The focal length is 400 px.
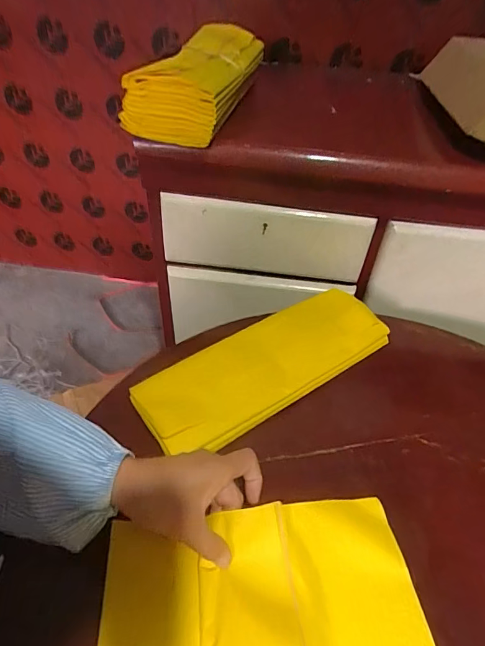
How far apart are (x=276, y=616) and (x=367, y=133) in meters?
1.16

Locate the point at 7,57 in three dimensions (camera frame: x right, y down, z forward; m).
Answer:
(-0.570, -0.644, 0.975)

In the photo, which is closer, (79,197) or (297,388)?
(297,388)

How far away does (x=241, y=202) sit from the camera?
610mm

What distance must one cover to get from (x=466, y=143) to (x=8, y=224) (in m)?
1.34

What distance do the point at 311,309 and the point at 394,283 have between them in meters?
0.19

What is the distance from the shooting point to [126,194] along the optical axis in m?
1.18

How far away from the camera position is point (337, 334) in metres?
0.56

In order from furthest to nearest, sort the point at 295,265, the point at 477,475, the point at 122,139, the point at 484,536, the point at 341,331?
the point at 122,139
the point at 295,265
the point at 341,331
the point at 477,475
the point at 484,536

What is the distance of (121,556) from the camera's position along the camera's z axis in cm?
36.0

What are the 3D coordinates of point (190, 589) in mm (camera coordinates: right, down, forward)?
(-44, 230, 348)

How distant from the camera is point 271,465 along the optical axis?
45.9 cm

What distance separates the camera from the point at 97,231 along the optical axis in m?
1.31

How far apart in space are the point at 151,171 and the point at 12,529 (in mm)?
467

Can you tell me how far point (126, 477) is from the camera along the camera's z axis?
1.071 feet

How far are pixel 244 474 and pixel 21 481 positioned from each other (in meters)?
0.19

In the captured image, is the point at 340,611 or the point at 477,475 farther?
the point at 477,475

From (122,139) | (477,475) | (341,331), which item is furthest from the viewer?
(122,139)

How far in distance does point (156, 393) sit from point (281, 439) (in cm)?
15.9

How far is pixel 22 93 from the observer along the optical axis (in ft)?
3.11

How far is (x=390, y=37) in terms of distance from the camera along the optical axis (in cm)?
94.6

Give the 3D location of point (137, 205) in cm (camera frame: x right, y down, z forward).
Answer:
(-31.2, -35.1, 119.8)
